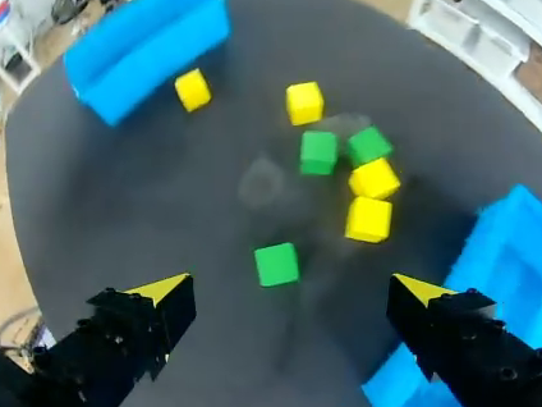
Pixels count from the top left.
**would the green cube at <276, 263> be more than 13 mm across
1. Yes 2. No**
1.

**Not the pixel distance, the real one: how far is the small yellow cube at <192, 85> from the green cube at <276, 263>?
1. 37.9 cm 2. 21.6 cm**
2.

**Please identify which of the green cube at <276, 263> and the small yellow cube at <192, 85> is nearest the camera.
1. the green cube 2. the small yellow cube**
1.

